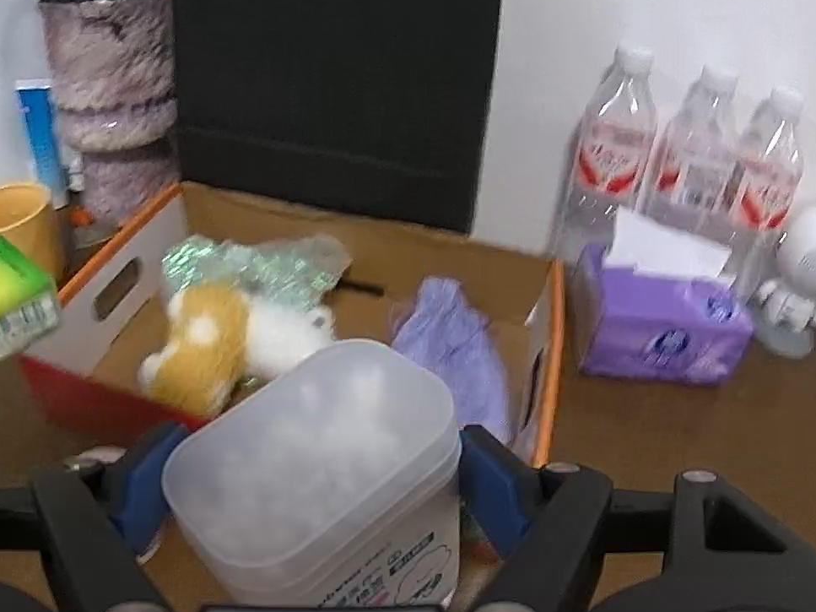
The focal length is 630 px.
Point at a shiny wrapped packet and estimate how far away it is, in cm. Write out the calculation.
Location: (256, 261)
Edge pixels: (162, 273), (342, 274)
Size in the image = sqrt((342 - 162)**2 + (274 - 273)**2) = 180 px
Actual size ~ 13.9 cm
Depth = focal length * actual size / size in the image = 630 * 13.9 / 180 = 48.6 cm
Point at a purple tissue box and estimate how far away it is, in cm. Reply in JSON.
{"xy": [661, 324], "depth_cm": 42.3}
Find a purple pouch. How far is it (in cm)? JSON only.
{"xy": [450, 337], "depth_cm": 45.5}
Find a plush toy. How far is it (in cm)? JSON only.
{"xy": [230, 337], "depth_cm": 40.5}
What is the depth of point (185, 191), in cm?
54.2
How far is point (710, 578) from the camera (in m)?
0.056
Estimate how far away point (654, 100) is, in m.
0.481
